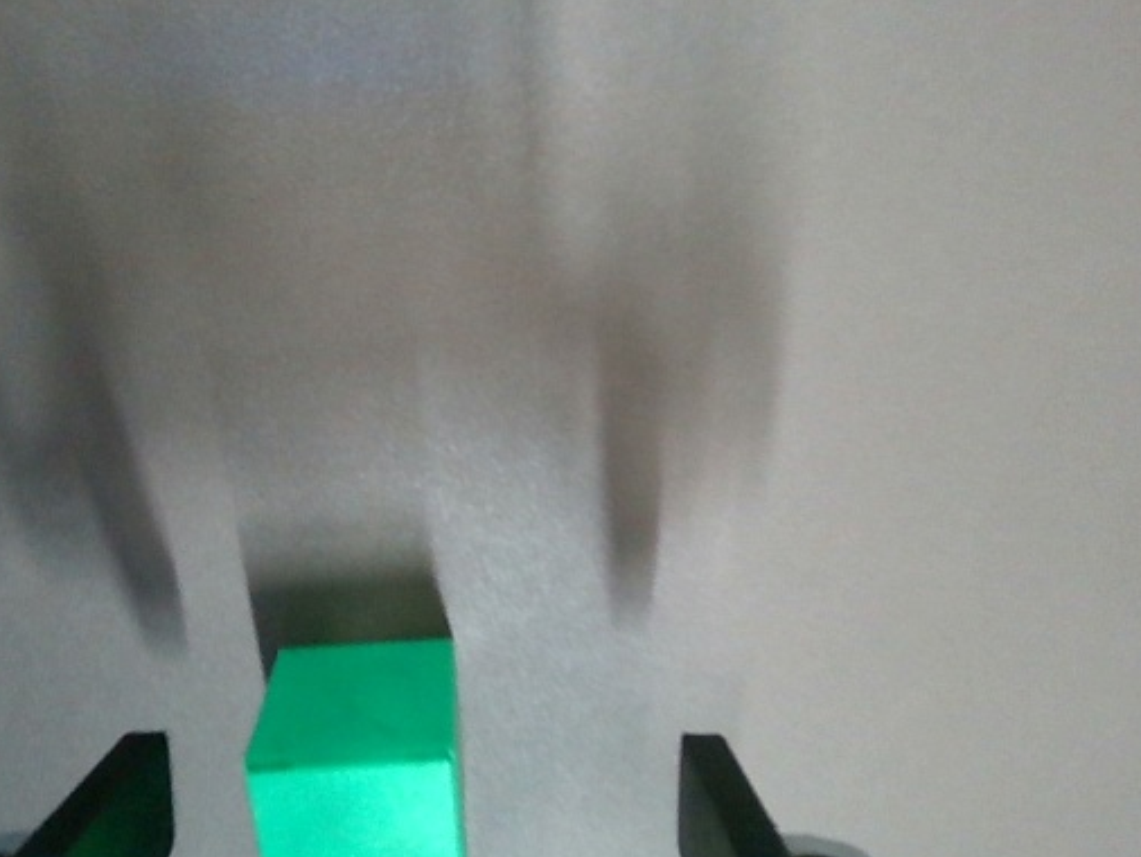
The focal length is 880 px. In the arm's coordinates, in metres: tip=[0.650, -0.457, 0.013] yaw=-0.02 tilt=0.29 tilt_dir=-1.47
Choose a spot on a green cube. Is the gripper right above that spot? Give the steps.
Green cube: pixel (352, 756)
Where the gripper would land: (426, 791)
Gap right in the picture: about -0.009 m
Gap up in the picture: about 0.032 m
Picture right, in the arm's axes = (cos(yaw), sin(yaw)) = (cos(-0.02), sin(-0.02)) = (1.000, -0.020)
Picture up, in the arm's axes = (-sin(yaw), cos(yaw)) = (0.020, 1.000)
Move = gap right * picture right + gap up * picture up = -0.009 * (1.000, -0.020) + 0.032 * (0.020, 1.000) = (-0.008, 0.032) m
Goal = tip + move = (0.650, -0.457) + (-0.008, 0.032) = (0.642, -0.425) m
Distance to move = sqrt((-0.008)^2 + 0.032^2) = 0.033 m
Lined up (within 0.02 m)? 0.033 >= 0.02, so no
